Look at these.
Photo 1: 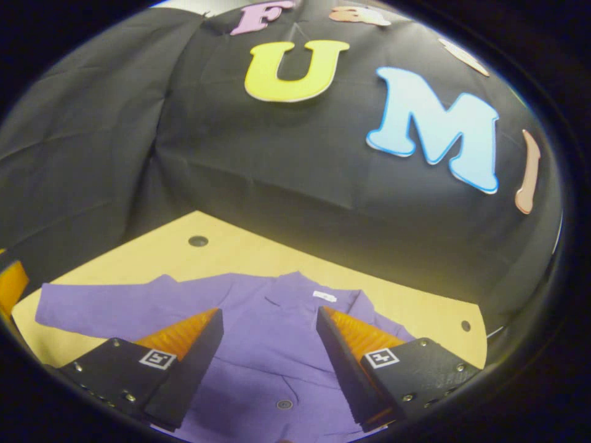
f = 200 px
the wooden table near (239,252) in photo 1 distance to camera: 468 millimeters.
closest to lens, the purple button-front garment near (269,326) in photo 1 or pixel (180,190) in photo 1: The purple button-front garment near (269,326) in photo 1.
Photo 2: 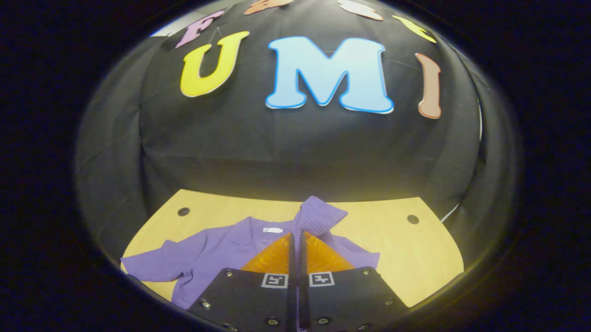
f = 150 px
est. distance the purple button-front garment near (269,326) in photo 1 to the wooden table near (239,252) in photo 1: 237 millimeters.
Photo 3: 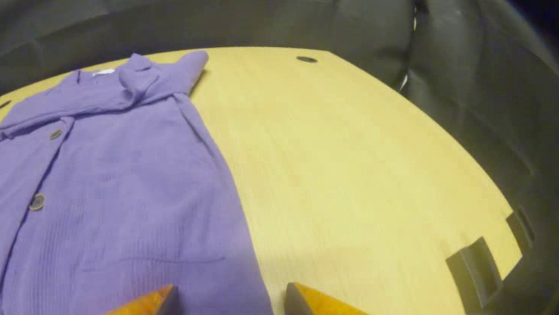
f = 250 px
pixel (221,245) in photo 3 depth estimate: 153 millimeters.
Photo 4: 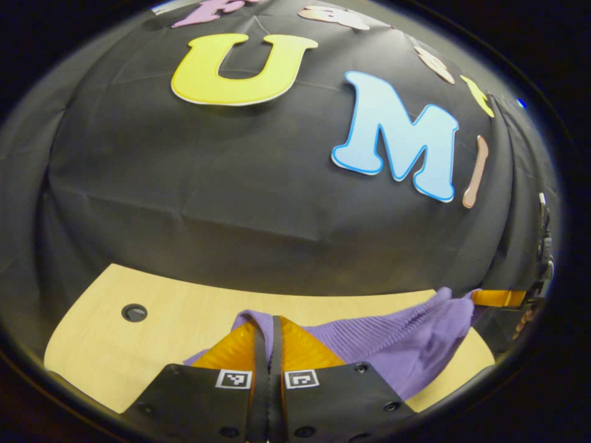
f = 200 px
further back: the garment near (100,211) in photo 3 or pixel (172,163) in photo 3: Pixel (172,163) in photo 3.
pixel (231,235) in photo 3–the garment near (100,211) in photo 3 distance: 111 millimeters.
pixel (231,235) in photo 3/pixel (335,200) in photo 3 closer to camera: Pixel (231,235) in photo 3.
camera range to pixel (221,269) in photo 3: 138 millimeters.
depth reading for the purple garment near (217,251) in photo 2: 281 millimeters.
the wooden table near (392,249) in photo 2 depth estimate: 283 millimeters.
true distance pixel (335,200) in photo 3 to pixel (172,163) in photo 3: 151 millimeters.
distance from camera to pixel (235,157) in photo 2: 455 millimeters.
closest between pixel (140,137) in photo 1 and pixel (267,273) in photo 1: Pixel (267,273) in photo 1.
